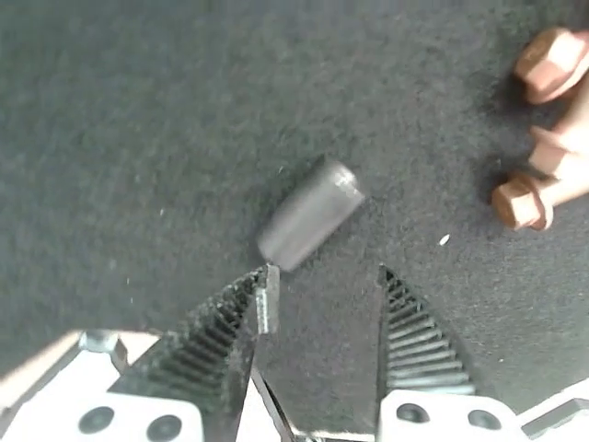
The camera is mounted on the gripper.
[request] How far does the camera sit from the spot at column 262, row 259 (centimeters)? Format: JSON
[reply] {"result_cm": 15.2}
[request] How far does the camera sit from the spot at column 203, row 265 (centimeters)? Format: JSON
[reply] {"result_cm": 15.2}
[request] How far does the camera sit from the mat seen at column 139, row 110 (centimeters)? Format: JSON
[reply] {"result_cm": 12.4}
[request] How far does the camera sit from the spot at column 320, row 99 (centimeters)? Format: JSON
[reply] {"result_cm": 12.4}
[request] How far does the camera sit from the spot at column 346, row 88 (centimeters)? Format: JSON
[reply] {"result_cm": 12.2}
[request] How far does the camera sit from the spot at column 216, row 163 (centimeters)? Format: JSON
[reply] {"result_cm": 13.2}
